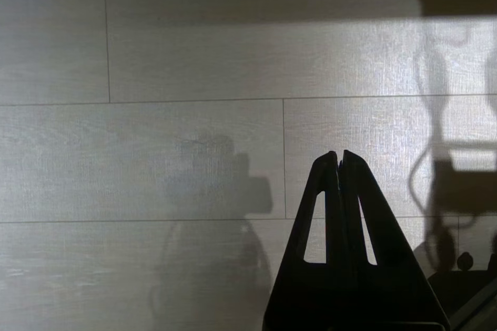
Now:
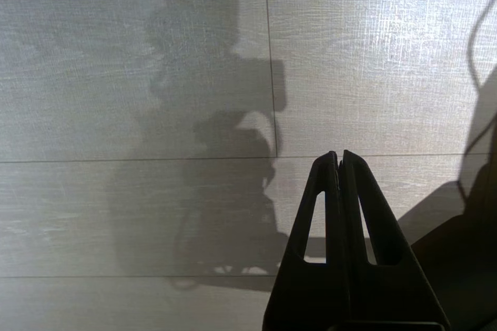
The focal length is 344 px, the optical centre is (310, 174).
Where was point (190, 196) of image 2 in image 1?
[211, 252]
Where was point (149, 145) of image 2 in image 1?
[184, 208]
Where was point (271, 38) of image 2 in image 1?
[285, 128]
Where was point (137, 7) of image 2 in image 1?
[193, 108]
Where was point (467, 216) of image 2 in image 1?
[446, 271]
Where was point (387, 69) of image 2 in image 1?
[368, 150]
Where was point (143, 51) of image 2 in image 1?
[193, 137]
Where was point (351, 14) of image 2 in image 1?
[341, 114]
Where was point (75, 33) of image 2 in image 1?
[146, 125]
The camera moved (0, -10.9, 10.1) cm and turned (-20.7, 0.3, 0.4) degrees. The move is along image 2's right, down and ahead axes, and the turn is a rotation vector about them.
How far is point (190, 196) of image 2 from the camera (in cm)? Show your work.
In image 1: (211, 252)
Lens distortion: small
With the camera's turn undone = (211, 252) rotated by (20.7, -0.3, -0.4) degrees = (211, 127)
Shift in y = 127 - 196 = -69 px
Pixels from centre = 127 - 174 = -47 px
Depth = (focal length * move down - pixels from centre * move ahead) / shift = (344 * (-10.9) - (-47) * 10.1) / (-69) = (-3749.6 - (-474.7)) / (-69) = -3274.9 / (-69) = 47.5 cm
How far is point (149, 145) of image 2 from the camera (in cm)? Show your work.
In image 1: (184, 208)
Lens distortion: small
With the camera's turn undone = (184, 208) rotated by (20.7, -0.3, -0.4) degrees = (178, 82)
Shift in y = 82 - 145 = -63 px
Pixels from centre = 82 - 174 = -92 px
Depth = (focal length * move down - pixels from centre * move ahead) / shift = (344 * (-10.9) - (-92) * 10.1) / (-63) = (-3749.6 - (-929.2)) / (-63) = -2820.4 / (-63) = 44.8 cm
